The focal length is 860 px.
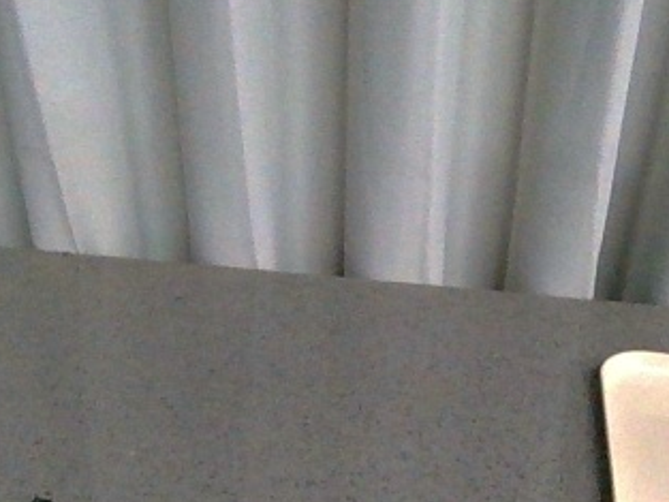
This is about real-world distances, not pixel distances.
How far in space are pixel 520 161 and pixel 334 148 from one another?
144 mm

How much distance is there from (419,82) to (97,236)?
0.304 meters

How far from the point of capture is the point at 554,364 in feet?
1.949

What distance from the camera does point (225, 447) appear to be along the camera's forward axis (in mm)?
496

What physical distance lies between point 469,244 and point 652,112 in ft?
0.560

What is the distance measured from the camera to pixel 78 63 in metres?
0.659

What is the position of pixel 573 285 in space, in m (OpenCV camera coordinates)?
(0.190, 0.028, 0.681)

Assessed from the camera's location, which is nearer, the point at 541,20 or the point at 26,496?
the point at 26,496

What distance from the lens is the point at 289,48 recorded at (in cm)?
65.4

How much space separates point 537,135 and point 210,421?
1.043 ft

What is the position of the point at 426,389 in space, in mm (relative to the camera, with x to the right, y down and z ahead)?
(61, 92, 560)

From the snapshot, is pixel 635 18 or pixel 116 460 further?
pixel 635 18

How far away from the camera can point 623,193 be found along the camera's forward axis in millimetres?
670

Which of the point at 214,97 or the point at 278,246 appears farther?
the point at 278,246

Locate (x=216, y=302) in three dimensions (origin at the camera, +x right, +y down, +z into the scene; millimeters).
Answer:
(-93, 41, 676)

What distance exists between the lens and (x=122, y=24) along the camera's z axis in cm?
65.8

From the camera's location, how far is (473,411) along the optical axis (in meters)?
0.537

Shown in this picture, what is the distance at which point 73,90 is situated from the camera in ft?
2.180

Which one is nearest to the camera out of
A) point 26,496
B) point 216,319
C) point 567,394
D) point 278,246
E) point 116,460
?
point 26,496

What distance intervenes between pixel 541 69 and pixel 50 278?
0.419 metres

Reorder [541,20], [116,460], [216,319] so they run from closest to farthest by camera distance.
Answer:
[116,460] < [541,20] < [216,319]

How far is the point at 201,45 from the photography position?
2.064 feet

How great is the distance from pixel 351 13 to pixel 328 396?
0.883ft
